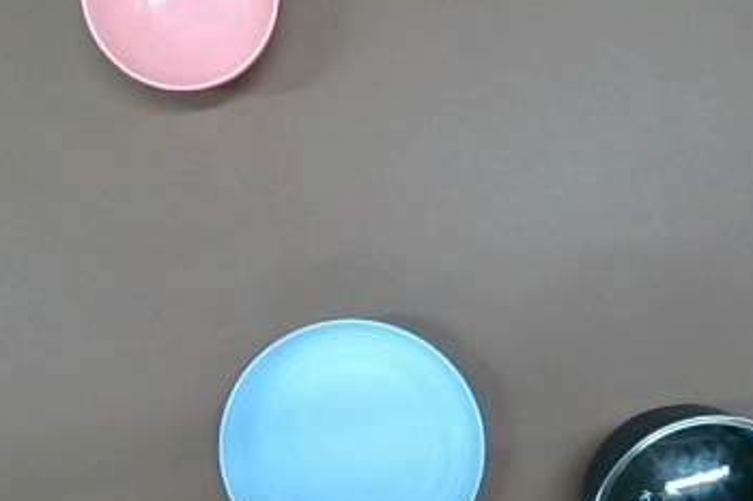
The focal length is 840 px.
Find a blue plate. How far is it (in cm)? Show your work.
Location: (351, 426)
Endpoints: (220, 448), (482, 448)
Size in the image = 482 - 220 = 262 px
Physical size: about 19.8 cm
Distance from the camera = focal length * physical size / size in the image = 840 * 19.8 / 262 = 63.5 cm
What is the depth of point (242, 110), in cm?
61.8
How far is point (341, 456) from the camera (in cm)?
64.0
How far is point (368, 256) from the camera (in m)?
0.630
